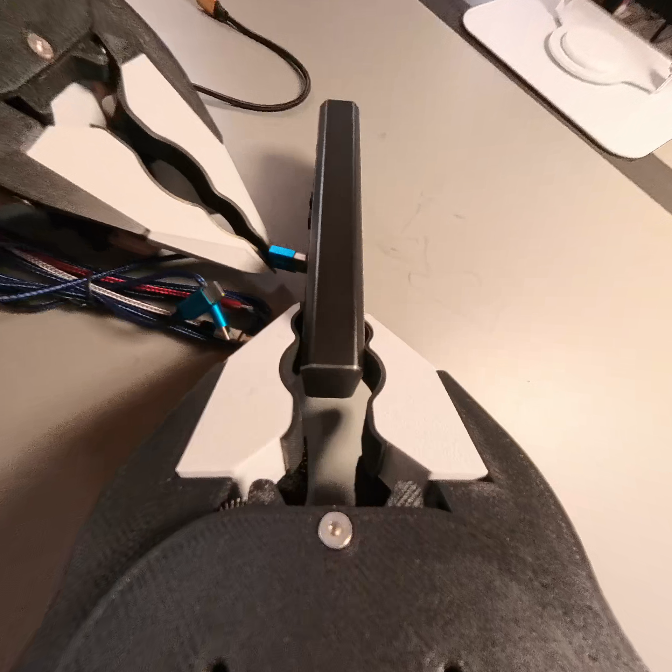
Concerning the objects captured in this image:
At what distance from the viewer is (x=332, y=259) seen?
120mm

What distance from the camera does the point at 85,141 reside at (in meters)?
0.11

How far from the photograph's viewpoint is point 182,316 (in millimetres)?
146

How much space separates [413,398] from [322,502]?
0.10 meters

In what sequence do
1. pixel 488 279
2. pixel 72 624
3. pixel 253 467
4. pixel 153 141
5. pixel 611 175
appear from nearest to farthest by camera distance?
pixel 72 624, pixel 253 467, pixel 153 141, pixel 488 279, pixel 611 175

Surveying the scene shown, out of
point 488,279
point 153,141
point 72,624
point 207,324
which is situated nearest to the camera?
point 72,624

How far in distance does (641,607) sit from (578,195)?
0.879ft

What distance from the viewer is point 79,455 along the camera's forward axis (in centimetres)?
14.2

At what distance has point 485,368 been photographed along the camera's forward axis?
17.6 cm

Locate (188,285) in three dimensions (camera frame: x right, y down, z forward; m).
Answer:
(-0.088, -0.030, 0.169)

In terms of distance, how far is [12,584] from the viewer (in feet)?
0.41

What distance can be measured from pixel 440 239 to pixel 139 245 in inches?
7.31

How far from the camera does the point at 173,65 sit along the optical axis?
127 millimetres

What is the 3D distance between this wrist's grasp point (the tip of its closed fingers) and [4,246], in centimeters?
19.2

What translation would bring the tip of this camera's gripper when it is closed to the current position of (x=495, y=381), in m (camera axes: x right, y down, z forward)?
(0.100, 0.041, 0.020)

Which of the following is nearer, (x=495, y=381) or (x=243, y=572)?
(x=243, y=572)

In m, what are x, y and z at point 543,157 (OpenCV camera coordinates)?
(0.175, -0.151, 0.238)

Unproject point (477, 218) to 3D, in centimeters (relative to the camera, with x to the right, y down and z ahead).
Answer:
(10.7, -8.8, 21.2)

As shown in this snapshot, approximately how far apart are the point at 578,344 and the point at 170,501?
234 millimetres

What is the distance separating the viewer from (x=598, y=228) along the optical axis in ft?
0.72

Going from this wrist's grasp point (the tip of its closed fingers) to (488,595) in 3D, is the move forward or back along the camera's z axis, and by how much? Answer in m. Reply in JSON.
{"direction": "back", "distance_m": 0.110}

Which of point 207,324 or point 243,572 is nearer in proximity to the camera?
point 243,572

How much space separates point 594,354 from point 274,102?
30.5 cm

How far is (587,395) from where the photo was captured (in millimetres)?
175

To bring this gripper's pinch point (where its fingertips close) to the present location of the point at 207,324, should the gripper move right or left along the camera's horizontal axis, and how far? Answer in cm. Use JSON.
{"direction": "left", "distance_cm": 7.2}

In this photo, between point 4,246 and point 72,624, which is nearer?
point 72,624

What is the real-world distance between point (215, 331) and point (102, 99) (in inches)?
4.44
